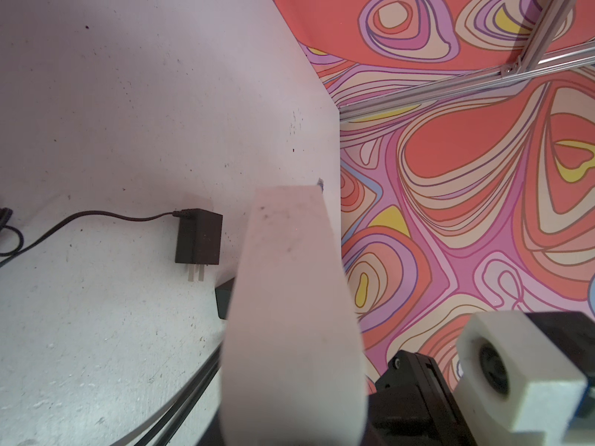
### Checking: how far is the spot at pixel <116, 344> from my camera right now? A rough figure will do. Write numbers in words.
nineteen centimetres

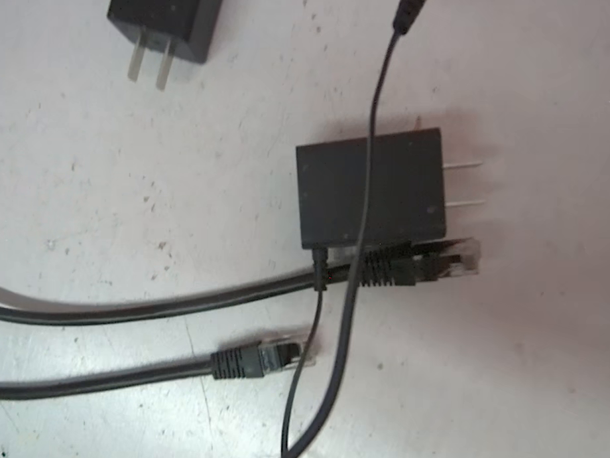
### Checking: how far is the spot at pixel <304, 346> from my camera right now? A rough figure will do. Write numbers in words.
eighteen centimetres

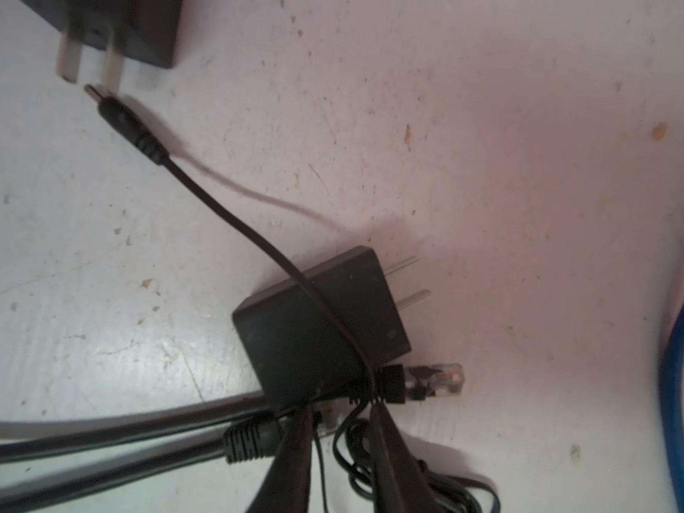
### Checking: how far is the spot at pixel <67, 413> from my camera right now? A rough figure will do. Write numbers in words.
eleven centimetres

